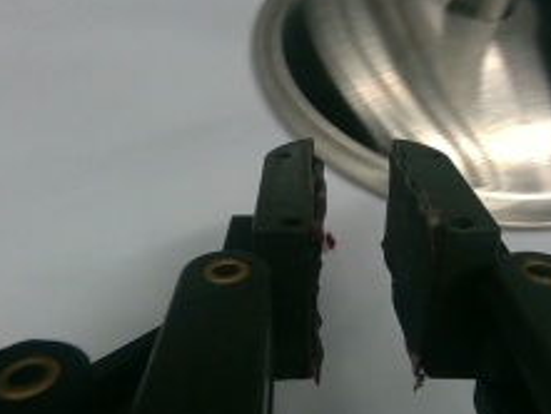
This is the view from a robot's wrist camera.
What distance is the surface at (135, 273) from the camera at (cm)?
13.3 centimeters

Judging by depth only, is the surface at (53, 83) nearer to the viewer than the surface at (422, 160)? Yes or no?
no

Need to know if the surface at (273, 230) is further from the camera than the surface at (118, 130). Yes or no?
no

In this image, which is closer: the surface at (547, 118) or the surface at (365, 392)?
the surface at (365, 392)

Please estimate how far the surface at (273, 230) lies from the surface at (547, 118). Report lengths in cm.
12.1 centimeters

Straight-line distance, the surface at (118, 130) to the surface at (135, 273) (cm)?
4.7 centimeters

